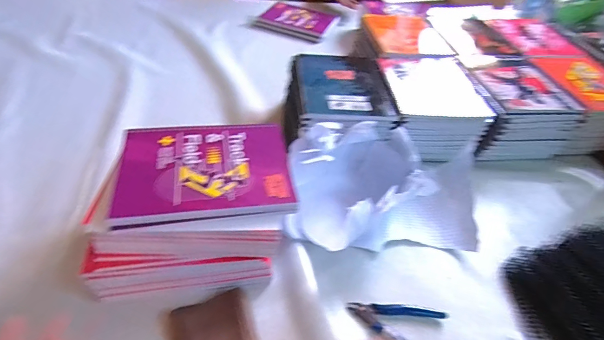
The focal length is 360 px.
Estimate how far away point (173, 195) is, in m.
0.40
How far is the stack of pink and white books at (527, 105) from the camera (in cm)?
72.5
